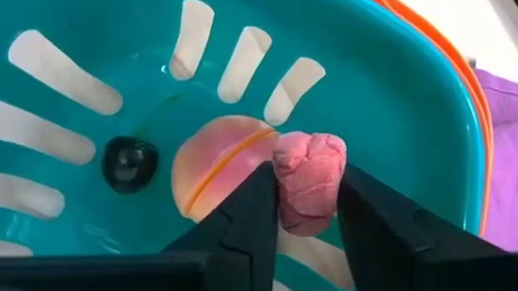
- the small black knob near x=130, y=161 grip opening: 0.023 m
